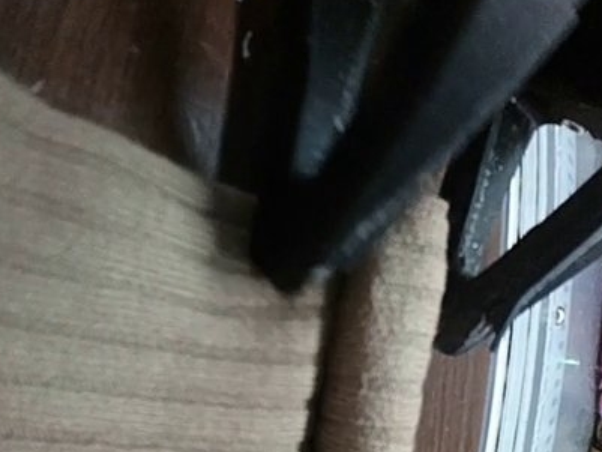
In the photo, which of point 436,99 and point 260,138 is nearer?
point 436,99

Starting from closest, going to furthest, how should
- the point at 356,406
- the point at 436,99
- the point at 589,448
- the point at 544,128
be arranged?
the point at 436,99, the point at 356,406, the point at 544,128, the point at 589,448

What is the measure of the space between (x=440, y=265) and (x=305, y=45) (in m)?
0.04

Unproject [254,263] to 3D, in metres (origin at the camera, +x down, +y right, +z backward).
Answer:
(0.006, -0.007, -0.074)

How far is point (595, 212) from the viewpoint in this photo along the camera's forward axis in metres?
0.08

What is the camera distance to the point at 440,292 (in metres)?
0.08

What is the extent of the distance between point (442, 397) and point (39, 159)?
128 mm

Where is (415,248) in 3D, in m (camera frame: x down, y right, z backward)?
(0.003, 0.017, -0.076)

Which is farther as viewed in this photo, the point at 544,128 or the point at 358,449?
the point at 544,128

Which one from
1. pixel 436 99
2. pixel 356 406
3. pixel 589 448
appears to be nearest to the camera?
pixel 436 99

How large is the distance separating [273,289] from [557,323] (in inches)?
8.74

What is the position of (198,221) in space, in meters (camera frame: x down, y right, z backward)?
(-0.001, -0.014, -0.069)

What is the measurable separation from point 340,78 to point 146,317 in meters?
0.05

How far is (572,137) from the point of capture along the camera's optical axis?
0.29 m

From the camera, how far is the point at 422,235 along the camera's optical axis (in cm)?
7.6

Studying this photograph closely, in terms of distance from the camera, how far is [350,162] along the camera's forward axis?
63mm

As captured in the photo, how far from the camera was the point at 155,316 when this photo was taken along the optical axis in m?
0.06

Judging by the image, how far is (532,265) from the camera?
8.2cm

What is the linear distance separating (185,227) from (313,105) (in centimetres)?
2.7

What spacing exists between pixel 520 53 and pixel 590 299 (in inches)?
14.72

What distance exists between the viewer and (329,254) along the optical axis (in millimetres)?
68

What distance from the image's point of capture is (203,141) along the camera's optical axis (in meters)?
0.07
